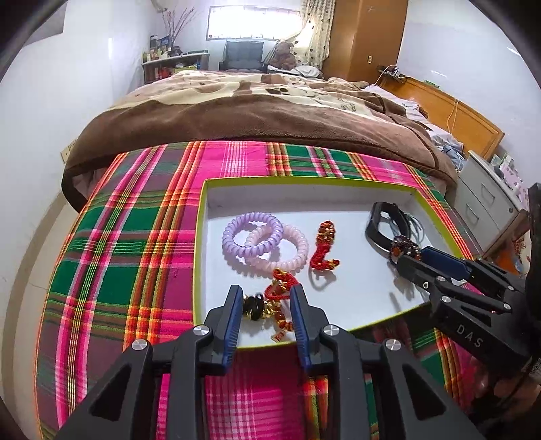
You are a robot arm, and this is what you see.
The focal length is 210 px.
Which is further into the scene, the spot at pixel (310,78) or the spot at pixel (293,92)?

The spot at pixel (310,78)

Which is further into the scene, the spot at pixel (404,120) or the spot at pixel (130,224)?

The spot at pixel (404,120)

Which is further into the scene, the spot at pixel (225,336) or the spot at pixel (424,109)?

The spot at pixel (424,109)

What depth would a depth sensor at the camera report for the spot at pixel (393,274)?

177 mm

